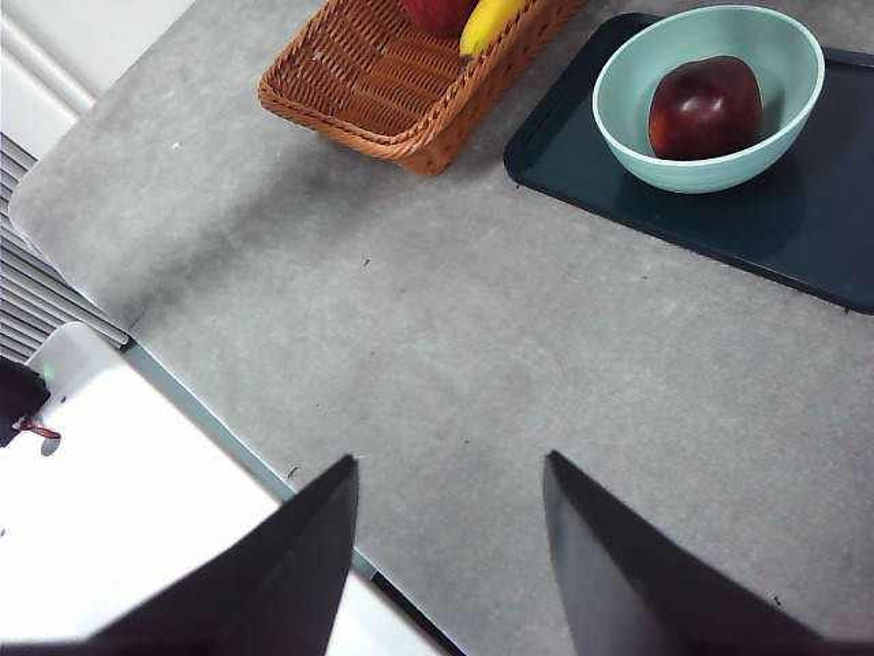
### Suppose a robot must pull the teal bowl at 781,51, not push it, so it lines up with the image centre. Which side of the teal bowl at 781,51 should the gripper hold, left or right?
Left

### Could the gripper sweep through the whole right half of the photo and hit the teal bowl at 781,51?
Yes

